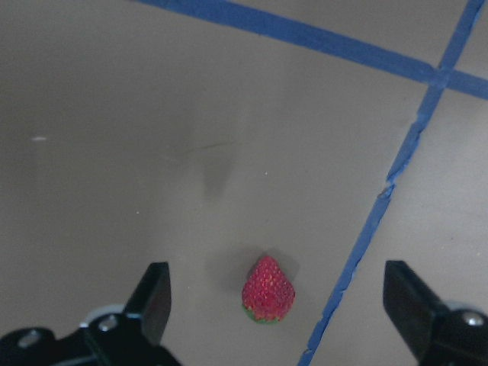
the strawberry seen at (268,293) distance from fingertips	0.057 m
